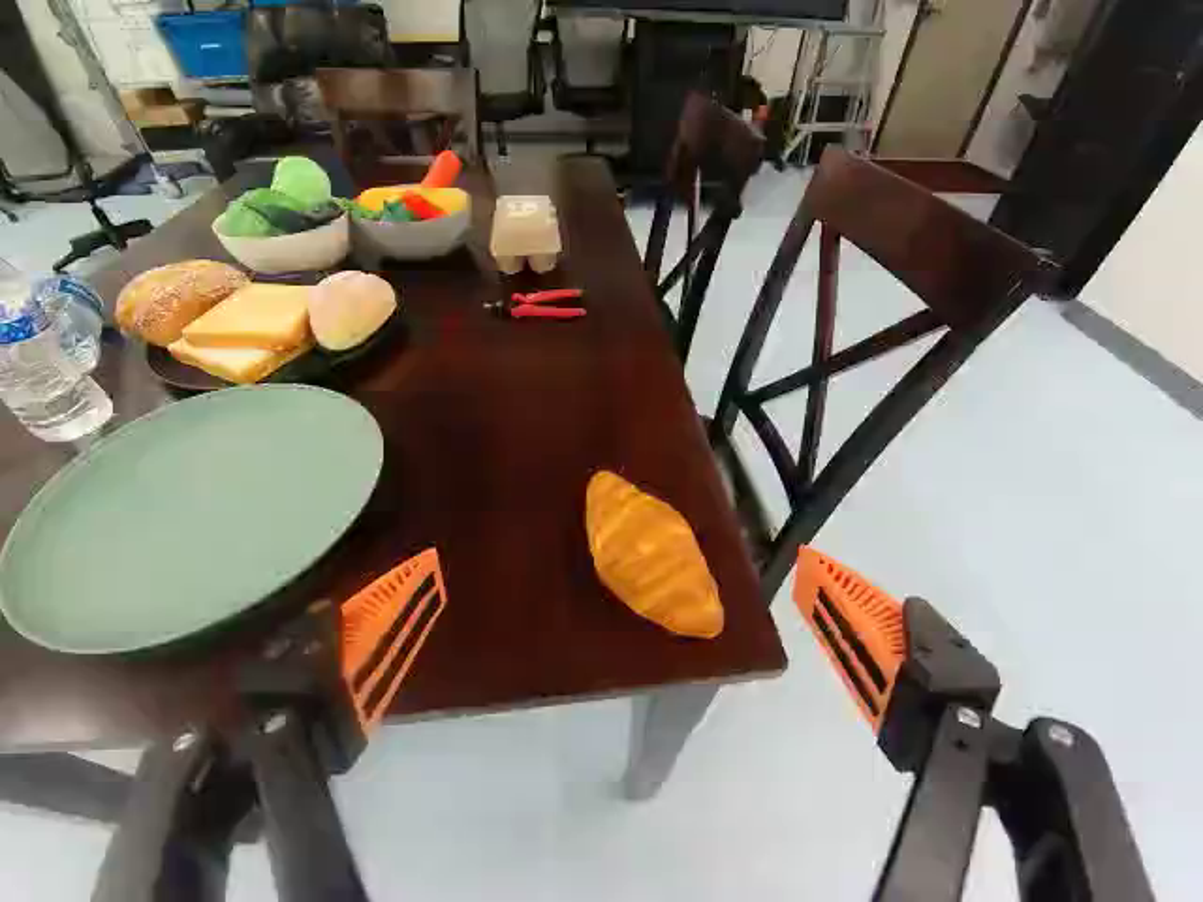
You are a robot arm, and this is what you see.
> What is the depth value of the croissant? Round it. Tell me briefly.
Estimated at 11 in.
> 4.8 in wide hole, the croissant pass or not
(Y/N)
Y
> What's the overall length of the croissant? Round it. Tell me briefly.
I'd say 5 in.
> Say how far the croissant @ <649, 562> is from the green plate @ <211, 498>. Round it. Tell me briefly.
Looks like 13 in.
